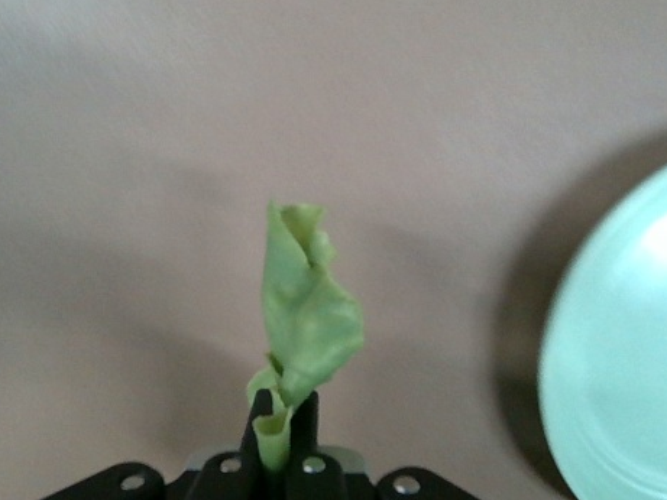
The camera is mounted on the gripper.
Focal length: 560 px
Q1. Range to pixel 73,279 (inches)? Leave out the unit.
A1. 9.3

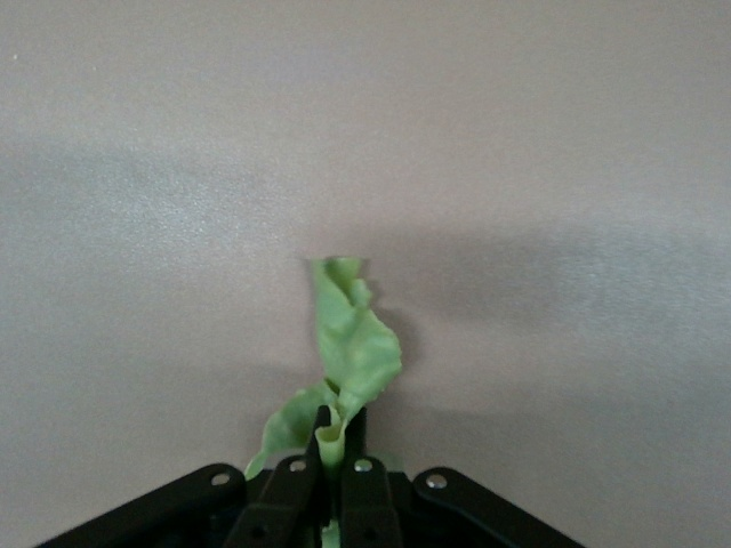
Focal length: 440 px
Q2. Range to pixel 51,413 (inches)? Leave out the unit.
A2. 6.6

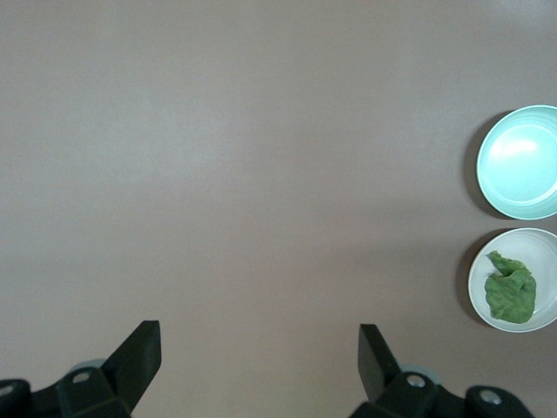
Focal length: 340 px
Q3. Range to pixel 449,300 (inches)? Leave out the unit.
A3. 25.2

